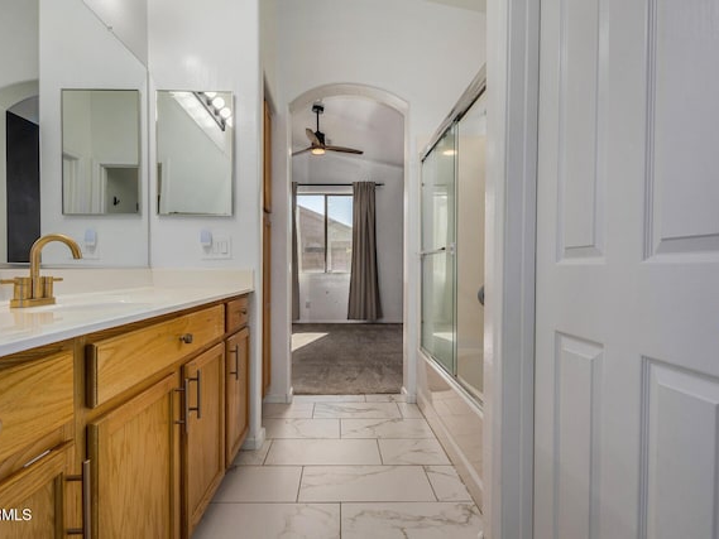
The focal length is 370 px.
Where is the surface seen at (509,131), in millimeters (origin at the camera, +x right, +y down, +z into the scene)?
(417, -383, 1055)

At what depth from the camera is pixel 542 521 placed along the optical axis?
101cm

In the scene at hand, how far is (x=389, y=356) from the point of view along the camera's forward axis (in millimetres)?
3981

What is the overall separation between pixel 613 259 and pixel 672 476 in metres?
0.39

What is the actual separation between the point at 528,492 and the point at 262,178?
1.82m

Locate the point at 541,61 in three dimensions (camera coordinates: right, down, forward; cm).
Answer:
(49, -57, 103)

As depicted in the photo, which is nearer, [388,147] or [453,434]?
[453,434]

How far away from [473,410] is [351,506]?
615mm

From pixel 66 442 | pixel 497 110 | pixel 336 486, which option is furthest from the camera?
pixel 336 486

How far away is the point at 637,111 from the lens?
0.72 meters

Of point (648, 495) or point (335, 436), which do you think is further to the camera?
point (335, 436)

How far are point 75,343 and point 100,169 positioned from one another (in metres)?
1.34

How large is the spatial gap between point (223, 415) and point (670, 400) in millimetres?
1366

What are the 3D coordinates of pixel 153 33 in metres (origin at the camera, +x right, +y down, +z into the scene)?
(-1.08, -1.23, 1.91)

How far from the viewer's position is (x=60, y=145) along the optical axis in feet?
4.31

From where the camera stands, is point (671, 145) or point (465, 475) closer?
point (671, 145)

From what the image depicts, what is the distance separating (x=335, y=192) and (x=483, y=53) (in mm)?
3987

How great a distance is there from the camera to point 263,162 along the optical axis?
2.17 metres

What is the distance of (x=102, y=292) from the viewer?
5.15 feet

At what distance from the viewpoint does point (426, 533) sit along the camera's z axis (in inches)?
52.5

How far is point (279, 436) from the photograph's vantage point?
6.81 ft

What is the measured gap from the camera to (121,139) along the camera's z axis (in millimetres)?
1775

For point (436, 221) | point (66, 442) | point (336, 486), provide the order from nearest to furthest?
1. point (66, 442)
2. point (336, 486)
3. point (436, 221)
